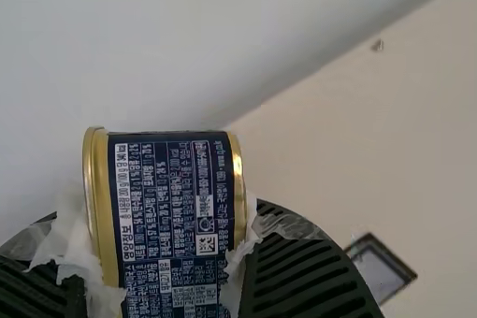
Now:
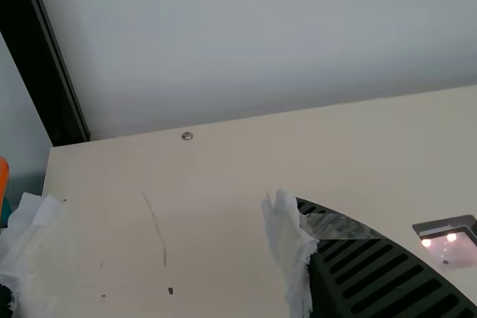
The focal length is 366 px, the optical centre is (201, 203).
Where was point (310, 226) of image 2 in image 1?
on the gripper
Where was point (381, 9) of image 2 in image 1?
[199, 35]
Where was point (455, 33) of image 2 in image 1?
[289, 24]
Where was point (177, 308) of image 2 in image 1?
out of view
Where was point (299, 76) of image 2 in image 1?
[149, 130]
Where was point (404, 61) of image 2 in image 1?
[252, 69]
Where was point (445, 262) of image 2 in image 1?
hidden
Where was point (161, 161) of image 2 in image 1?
hidden
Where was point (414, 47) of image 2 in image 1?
[255, 53]
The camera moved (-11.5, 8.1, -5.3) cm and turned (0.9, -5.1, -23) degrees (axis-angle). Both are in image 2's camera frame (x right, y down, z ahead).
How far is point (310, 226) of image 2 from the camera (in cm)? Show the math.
Same point in image 1: it moves with the camera, so can't triangulate
Estimated depth ≈ 10.2 cm
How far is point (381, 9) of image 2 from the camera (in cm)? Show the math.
Same point in image 1: (199, 35)
Lens distortion: small
Without the rotation = (199, 35) rotated by (-0.9, 5.1, 23) degrees = (296, 59)
Disparity in x = 296 − 381 = -85 px
Pixels from centre = 296 − 201 = 95 px
Depth = (focal length × move right − pixels from centre × move ahead) / disparity = (366 × (-11.5) − 95 × (-5.3)) / (-85) = (-4209 − (-503.5)) / (-85) = -3705.5 / (-85) = 43.6 cm
